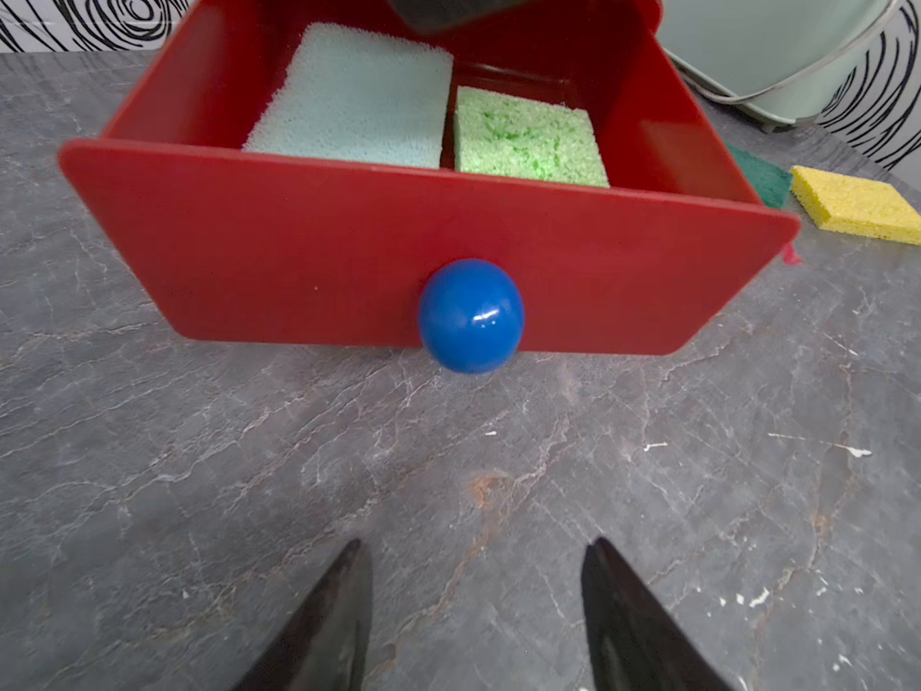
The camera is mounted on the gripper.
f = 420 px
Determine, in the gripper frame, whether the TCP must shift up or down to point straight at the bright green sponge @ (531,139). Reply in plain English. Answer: In the gripper's own frame, pointing straight at the bright green sponge @ (531,139) requires the gripper to move up.
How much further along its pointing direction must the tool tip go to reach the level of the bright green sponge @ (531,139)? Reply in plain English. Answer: Counting only the direction the gripper points, the bright green sponge @ (531,139) is ahead of the jaw tips by 0.15 m.
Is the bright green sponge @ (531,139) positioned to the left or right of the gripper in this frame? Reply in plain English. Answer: To reach the bright green sponge @ (531,139), the hand has to go right.
